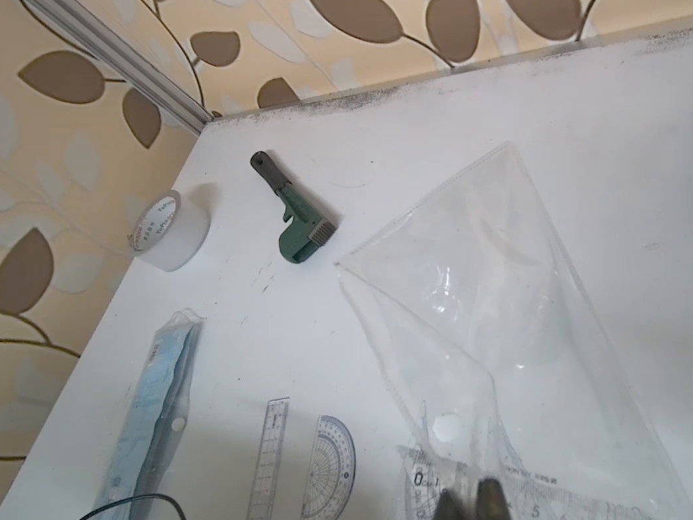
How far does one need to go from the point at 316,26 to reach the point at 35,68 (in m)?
0.411

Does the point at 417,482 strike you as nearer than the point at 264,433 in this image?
Yes

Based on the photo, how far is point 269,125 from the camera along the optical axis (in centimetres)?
72.1

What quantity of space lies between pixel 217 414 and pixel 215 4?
47.4 cm

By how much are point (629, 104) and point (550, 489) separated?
312 millimetres

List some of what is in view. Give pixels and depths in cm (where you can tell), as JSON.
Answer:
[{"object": "pouch", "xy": [475, 321]}, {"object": "protractor", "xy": [328, 484], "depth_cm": 38.7}]

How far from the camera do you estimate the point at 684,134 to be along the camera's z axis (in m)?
0.309

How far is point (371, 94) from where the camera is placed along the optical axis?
1.941 ft

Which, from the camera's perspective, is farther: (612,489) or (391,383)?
(391,383)

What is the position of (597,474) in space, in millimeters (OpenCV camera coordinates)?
(158, 129, 252)

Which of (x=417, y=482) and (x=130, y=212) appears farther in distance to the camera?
(x=130, y=212)

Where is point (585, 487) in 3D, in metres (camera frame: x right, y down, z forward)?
(0.151, 0.136, 0.253)

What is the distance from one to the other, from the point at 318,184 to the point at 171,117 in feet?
1.359

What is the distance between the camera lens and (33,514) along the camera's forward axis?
63.0 cm

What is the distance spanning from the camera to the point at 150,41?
29.75 inches

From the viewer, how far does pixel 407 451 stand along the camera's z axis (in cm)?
35.1

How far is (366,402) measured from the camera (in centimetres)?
39.6

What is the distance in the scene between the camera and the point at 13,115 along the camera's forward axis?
2.408 feet
